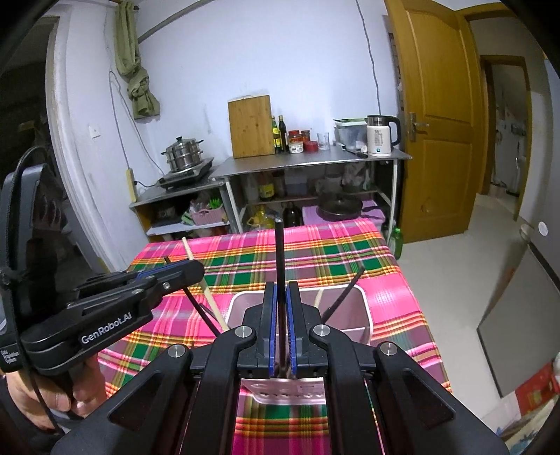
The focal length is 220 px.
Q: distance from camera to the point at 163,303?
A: Roughly 42.7 centimetres from the viewpoint.
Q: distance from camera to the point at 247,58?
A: Roughly 114.9 centimetres from the viewpoint.
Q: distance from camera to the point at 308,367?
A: Roughly 6.5 centimetres from the viewpoint.
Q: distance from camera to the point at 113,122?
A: Roughly 99.0 centimetres from the viewpoint.
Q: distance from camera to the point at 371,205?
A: Roughly 138.4 centimetres from the viewpoint.
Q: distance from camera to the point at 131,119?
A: Roughly 115.2 centimetres from the viewpoint.
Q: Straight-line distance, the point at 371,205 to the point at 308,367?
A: About 148.2 centimetres.
